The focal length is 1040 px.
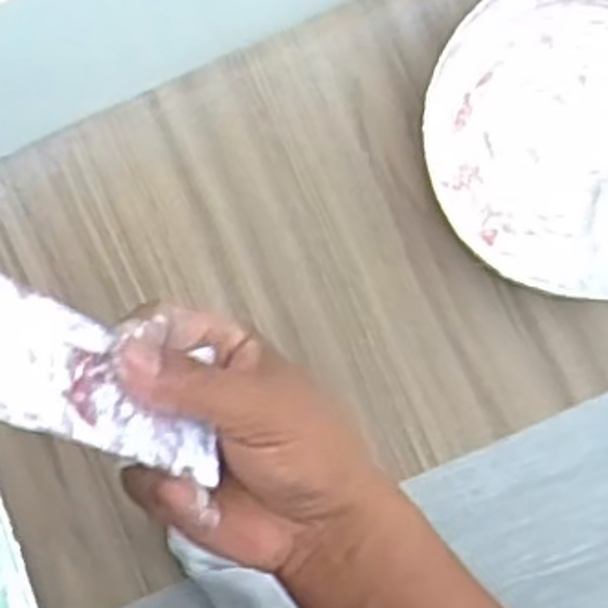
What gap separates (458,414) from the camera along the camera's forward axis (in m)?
0.66

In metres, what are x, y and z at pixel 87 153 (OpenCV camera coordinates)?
(-0.140, -0.097, 0.675)

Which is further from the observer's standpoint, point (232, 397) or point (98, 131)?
point (98, 131)

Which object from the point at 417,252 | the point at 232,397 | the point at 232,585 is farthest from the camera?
the point at 417,252

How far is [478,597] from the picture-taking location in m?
0.41

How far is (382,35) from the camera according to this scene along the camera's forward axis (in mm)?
683

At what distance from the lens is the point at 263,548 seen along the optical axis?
40.9cm

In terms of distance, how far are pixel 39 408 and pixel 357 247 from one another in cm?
36.6

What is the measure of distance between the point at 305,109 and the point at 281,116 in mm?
16

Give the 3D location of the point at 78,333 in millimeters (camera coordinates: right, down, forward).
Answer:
(-79, 10, 360)

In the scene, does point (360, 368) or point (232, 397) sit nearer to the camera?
point (232, 397)

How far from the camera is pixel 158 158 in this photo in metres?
0.67

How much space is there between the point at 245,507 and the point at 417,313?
28.6cm

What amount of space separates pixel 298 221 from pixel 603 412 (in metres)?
0.23

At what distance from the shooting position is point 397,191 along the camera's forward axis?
2.217 feet

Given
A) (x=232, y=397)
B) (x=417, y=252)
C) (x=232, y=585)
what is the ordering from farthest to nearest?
1. (x=417, y=252)
2. (x=232, y=585)
3. (x=232, y=397)

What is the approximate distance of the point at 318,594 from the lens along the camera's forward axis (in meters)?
0.42

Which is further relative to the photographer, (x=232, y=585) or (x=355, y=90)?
(x=355, y=90)

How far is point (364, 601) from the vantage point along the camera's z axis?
41.1cm

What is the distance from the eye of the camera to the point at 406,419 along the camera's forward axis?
2.158 feet

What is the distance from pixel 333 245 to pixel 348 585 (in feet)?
0.98

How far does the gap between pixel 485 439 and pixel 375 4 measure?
288mm

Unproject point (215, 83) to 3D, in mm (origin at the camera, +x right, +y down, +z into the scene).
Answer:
(-57, -141, 678)
